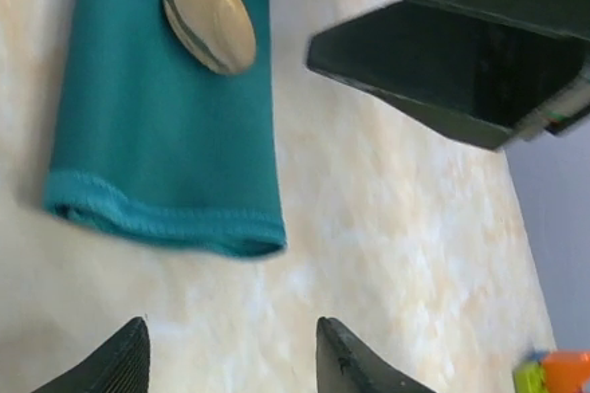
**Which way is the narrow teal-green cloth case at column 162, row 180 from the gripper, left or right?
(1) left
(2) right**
1

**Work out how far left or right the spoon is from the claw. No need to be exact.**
Left: 0.01 m

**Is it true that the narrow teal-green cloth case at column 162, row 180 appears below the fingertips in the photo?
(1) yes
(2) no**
2

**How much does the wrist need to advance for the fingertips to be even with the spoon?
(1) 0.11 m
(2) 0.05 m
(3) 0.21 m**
1

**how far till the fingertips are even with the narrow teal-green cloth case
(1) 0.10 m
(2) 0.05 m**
2

